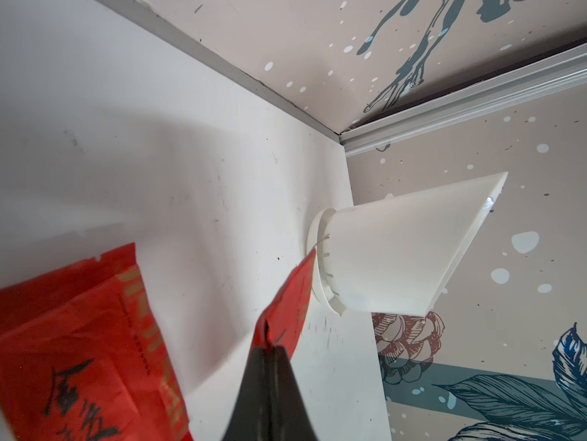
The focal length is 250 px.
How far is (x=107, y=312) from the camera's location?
0.10m

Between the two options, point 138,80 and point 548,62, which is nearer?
point 138,80

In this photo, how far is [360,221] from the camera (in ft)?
0.85

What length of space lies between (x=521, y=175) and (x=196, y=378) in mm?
522

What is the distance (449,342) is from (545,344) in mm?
123

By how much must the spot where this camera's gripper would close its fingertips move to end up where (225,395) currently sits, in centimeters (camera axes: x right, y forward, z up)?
(-3.4, 5.8, -5.4)

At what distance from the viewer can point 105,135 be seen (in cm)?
11.3

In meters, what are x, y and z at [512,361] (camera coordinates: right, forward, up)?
(0.354, 0.446, -0.214)

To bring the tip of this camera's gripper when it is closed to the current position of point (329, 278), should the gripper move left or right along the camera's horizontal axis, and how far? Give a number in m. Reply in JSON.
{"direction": "right", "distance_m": 0.046}

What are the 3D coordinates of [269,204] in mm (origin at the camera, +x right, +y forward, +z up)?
(-23, 230, 14)

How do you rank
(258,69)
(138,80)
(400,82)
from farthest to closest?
1. (400,82)
2. (258,69)
3. (138,80)

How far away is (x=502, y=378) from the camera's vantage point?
454 mm

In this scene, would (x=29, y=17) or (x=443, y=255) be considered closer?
(x=29, y=17)

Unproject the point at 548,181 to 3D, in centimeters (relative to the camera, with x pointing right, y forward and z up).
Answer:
(38.0, 41.0, 5.5)

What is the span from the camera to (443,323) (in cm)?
48.9

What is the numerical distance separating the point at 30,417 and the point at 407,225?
24.6 centimetres

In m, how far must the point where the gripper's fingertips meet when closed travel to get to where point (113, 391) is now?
0.06

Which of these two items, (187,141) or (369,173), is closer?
(187,141)

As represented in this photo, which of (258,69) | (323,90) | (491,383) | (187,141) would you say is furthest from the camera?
(491,383)

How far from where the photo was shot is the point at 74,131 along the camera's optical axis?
0.10 meters

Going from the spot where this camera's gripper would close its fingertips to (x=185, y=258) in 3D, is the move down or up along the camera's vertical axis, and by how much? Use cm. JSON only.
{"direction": "up", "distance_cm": 2.8}

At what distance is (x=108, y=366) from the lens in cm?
9.2

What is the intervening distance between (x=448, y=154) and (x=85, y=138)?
51.9 cm

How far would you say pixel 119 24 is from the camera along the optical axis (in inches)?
4.99

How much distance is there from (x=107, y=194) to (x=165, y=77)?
3.28 inches

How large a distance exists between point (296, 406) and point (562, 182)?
526mm

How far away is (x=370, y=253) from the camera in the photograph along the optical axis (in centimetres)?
24.1
